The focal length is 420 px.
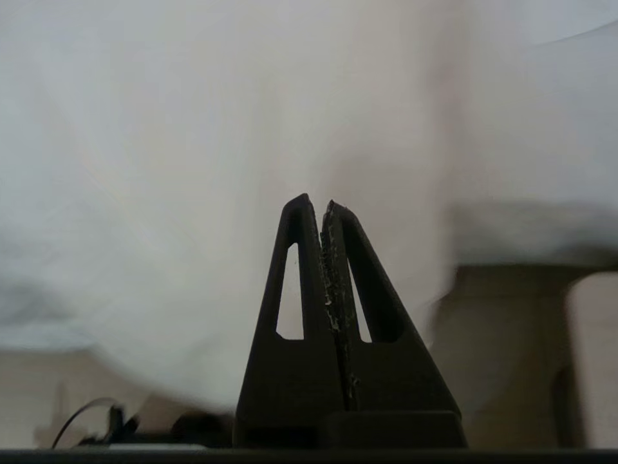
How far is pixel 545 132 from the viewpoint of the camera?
278 millimetres

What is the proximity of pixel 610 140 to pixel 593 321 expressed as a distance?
12.5cm

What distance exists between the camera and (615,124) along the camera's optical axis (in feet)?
0.882

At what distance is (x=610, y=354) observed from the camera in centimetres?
29.5

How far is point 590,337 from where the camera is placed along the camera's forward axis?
0.985ft

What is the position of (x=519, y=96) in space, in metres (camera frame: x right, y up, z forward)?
(0.137, 0.089, 0.280)

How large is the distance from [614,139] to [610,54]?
5.2cm

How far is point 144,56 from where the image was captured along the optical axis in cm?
25.8

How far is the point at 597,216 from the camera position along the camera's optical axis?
0.981 feet

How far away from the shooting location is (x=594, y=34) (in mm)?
262

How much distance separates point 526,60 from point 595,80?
4.2 cm

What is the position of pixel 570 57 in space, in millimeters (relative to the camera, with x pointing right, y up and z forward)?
(163, 109, 268)

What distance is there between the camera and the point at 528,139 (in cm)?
28.1

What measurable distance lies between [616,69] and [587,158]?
0.054m

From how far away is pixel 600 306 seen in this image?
303 millimetres

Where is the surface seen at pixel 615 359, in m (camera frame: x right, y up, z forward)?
(0.210, -0.088, 0.294)

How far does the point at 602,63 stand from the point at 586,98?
0.021m
